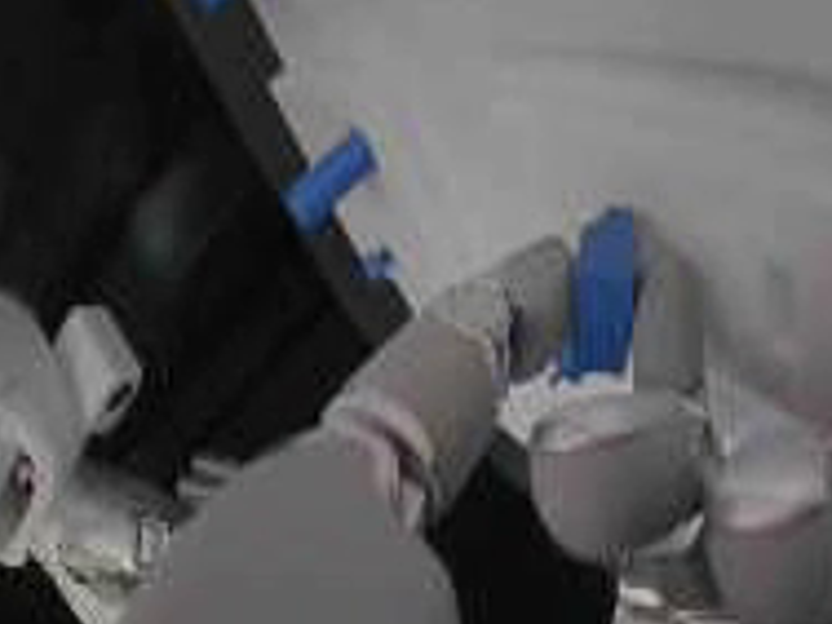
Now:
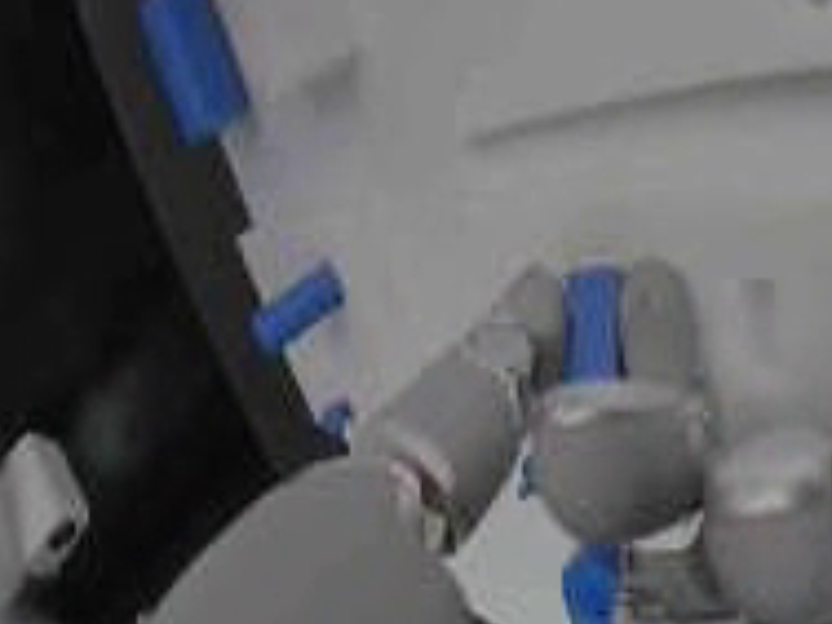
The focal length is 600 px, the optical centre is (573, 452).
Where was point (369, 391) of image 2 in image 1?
[408, 247]
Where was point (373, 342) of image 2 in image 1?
[411, 207]
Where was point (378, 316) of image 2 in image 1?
[414, 186]
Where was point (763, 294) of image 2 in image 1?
[787, 278]
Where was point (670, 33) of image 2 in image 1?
[696, 1]
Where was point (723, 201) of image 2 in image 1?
[750, 182]
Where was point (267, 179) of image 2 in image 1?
[293, 33]
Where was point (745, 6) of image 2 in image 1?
out of view
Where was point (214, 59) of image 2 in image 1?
out of view
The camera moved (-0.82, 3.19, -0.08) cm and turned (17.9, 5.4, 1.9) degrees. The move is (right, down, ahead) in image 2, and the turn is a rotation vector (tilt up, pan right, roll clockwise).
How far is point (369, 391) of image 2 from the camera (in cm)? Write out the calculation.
In image 1: (408, 247)
Lens distortion: too large to triangulate
Depth by eye ≈ 25.8 cm
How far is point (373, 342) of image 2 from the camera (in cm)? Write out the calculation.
In image 1: (411, 207)
Lens distortion: too large to triangulate
Depth by eye ≈ 23.2 cm
